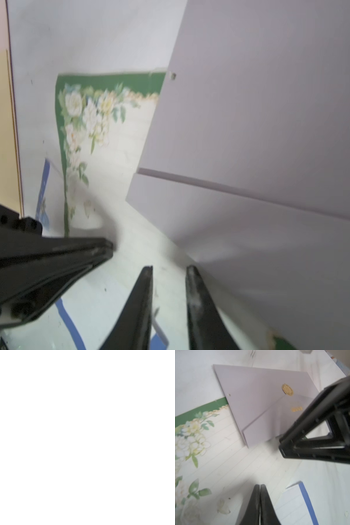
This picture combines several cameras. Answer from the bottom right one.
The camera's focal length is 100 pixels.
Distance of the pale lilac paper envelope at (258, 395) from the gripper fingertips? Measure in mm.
I'd put it at 112 mm.
